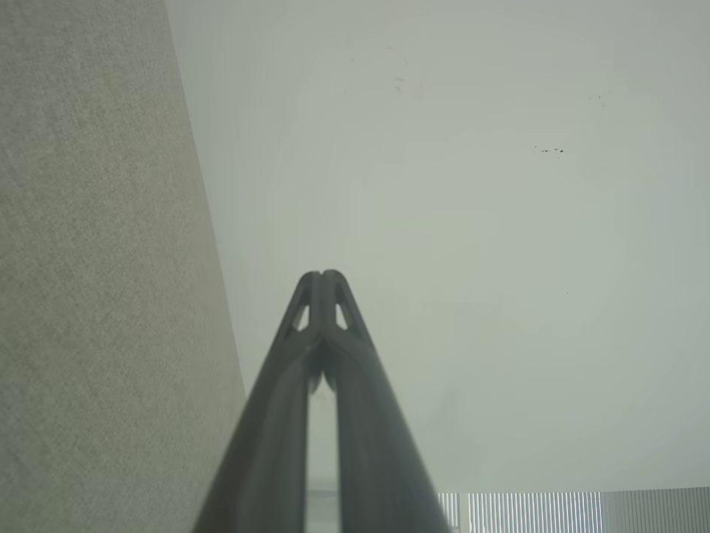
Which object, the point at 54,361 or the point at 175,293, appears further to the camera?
the point at 175,293

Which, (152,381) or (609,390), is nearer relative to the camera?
(152,381)

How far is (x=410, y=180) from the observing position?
1.962ft

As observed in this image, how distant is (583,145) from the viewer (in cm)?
57.7

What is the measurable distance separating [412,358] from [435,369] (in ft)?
0.225

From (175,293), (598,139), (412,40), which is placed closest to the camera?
(175,293)

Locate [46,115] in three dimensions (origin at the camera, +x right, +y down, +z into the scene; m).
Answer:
(-0.147, -0.072, 0.158)

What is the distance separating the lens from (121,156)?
21.8 cm

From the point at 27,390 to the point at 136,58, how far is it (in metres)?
0.215

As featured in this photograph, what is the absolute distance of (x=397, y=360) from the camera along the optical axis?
2.774 ft

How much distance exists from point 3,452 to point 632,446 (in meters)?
1.239

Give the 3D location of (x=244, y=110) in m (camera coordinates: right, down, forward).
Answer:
(-0.163, -0.229, 0.517)

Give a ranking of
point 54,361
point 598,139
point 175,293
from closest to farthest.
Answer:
point 54,361
point 175,293
point 598,139

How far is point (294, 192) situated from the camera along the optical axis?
598 mm

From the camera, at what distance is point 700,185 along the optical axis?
2.036 ft

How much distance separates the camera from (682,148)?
1.907 feet

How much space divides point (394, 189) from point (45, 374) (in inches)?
20.59

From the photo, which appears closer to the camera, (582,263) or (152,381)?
(152,381)

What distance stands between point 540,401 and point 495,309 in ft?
0.976

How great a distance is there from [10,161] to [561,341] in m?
0.919

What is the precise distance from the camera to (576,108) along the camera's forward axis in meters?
0.542

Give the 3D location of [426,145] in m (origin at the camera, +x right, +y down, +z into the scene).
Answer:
(0.109, -0.187, 0.567)

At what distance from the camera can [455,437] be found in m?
0.958
